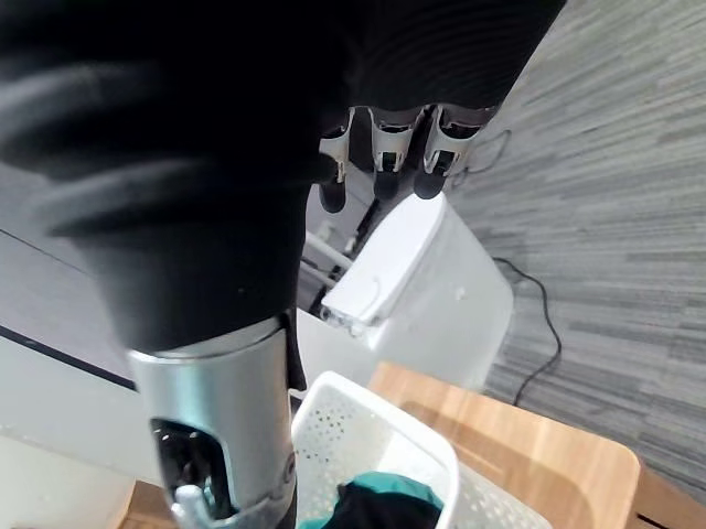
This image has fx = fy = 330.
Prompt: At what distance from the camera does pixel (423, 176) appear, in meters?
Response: About 0.165 m

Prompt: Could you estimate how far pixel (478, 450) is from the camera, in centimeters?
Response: About 41.6 cm

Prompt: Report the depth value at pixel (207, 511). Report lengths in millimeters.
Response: About 71 mm

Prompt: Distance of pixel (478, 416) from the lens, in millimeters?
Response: About 443 mm

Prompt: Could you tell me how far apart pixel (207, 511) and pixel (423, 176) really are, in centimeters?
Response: About 15.3 cm

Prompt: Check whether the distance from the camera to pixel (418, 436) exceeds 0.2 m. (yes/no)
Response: Yes

